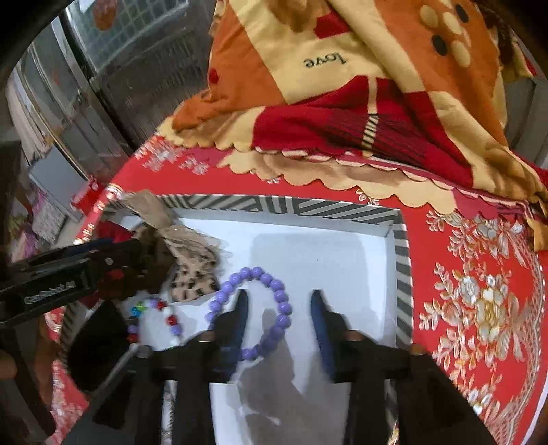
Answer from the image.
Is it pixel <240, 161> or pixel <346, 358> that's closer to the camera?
pixel <346, 358>
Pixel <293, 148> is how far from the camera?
approx. 0.224 m
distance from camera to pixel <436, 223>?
approx. 0.161 m
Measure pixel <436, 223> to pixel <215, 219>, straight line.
approx. 0.218 m
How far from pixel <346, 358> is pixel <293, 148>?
approx. 0.219 m
